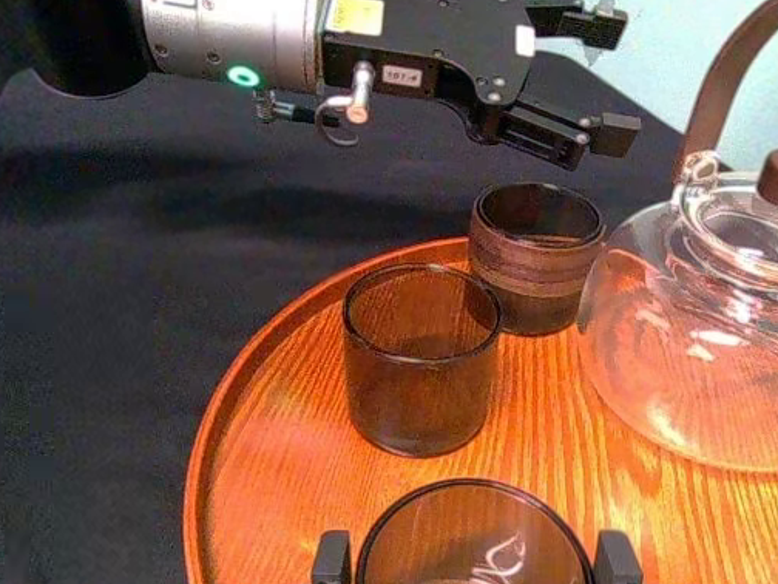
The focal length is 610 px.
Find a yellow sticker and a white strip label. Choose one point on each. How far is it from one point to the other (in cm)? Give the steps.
Yellow sticker: pixel (358, 16), depth: about 28.2 cm
White strip label: pixel (395, 74), depth: about 28.5 cm
Offset in the image plane: about 3.2 cm
Depth offset = 28.5 - 28.2 = 0.3 cm
Distance = sqrt(offset in the image plane^2 + depth offset^2) = sqrt(3.2^2 + 0.3^2) = 3.2 cm
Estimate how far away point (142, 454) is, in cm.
26.3
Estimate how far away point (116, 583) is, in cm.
22.0
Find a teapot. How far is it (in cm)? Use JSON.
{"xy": [746, 337], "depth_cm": 23.7}
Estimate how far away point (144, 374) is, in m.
0.300
